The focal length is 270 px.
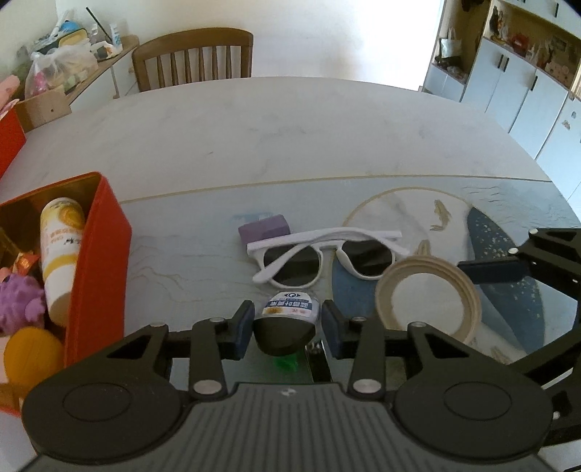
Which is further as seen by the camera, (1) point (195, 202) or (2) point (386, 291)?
(1) point (195, 202)

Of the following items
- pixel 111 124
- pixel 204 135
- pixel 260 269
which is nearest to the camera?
pixel 260 269

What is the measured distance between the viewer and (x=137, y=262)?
19.8 centimetres

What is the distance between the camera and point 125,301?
177mm

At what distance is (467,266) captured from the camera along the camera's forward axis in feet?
0.528

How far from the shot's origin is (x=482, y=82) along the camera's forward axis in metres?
1.598

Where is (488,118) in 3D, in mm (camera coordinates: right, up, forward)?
(480, 293, 463)

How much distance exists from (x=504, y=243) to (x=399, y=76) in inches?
46.74

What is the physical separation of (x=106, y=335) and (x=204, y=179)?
177 mm

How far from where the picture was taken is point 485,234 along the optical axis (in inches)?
9.47

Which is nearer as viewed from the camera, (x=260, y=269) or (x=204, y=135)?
(x=260, y=269)

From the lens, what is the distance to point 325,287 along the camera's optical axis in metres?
0.196

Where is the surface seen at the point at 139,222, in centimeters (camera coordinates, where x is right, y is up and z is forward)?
(-13.6, 1.8, 22.4)

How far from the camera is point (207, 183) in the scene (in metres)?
0.257

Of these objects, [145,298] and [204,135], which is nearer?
[145,298]

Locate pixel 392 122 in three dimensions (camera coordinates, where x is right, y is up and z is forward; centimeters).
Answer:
(16.0, 18.1, 36.2)

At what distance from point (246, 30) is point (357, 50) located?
0.500 m

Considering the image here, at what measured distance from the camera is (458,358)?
6.1 centimetres

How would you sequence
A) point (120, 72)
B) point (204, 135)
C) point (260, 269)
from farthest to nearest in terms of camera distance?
point (120, 72)
point (204, 135)
point (260, 269)

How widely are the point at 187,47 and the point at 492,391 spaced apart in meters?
1.110

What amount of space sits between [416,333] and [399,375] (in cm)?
9.6

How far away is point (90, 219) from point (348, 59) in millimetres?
1201

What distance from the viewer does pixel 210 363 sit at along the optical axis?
7.1cm
